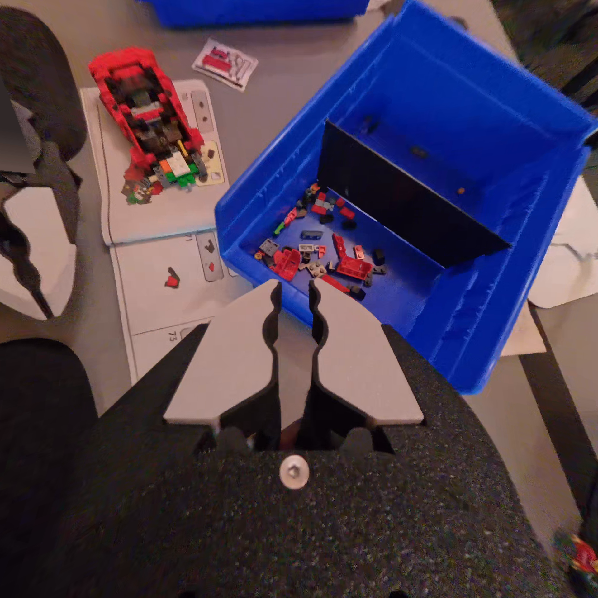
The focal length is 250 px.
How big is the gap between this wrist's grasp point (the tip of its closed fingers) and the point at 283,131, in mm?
120

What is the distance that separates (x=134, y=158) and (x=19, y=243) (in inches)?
4.91

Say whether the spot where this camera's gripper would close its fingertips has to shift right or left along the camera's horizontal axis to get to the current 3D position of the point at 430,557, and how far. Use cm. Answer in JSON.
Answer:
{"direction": "right", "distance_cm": 2.3}

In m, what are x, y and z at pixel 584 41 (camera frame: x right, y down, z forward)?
(1.735, -1.565, 1.525)

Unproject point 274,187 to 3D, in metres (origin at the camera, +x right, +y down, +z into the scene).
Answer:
(-0.021, -0.096, 0.215)

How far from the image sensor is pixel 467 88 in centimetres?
25.7

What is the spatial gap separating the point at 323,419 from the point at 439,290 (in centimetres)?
24.9

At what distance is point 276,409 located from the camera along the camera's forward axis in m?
0.24

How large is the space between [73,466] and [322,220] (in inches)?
12.21

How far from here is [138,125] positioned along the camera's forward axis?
0.842 feet

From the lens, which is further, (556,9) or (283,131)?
(556,9)

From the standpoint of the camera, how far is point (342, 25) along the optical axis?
0.35 metres

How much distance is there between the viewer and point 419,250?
0.954ft

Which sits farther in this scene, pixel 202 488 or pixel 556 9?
pixel 556 9

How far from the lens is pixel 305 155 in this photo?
9.10 inches

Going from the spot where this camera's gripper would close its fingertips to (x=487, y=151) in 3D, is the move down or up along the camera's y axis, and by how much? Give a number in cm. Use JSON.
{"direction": "up", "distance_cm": 16.1}

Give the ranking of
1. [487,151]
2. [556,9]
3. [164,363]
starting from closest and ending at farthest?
[164,363]
[487,151]
[556,9]

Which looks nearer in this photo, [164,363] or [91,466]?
[91,466]

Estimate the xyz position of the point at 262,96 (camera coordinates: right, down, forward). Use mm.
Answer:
(-45, -249, 308)

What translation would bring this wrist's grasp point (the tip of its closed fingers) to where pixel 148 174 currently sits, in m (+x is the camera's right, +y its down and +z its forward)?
(-0.158, -0.122, 0.121)

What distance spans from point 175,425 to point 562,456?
0.41m

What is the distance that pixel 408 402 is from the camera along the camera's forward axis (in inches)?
2.63

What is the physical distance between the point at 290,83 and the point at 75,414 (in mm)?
421

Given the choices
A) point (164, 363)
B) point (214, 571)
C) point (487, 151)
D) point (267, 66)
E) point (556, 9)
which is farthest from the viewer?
point (556, 9)

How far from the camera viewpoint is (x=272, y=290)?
0.372 feet

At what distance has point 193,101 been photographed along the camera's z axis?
0.29 meters

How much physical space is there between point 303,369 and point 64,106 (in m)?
0.36
